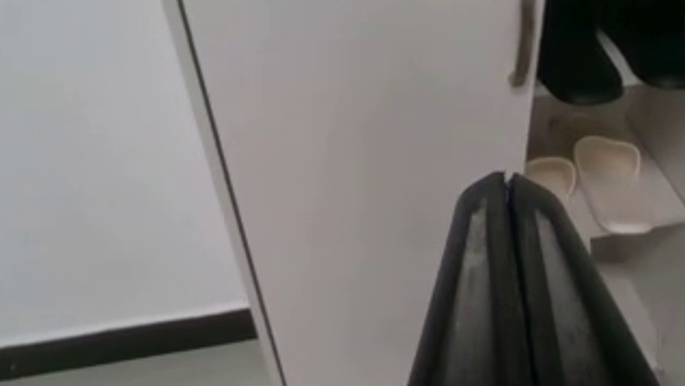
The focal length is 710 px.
| range to the spot at (324, 98) | 52 cm |
| Euclidean distance the spot at (123, 203) to the spot at (117, 93) | 16 cm |
| the spot at (300, 322) distance from viewpoint | 69 cm |
